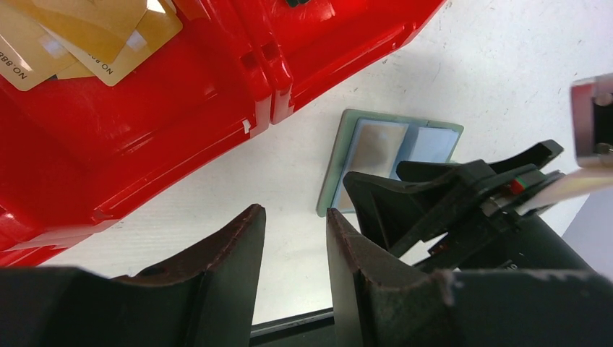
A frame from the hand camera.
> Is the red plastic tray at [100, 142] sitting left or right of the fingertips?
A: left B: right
A
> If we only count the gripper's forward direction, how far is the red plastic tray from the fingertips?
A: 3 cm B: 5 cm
B
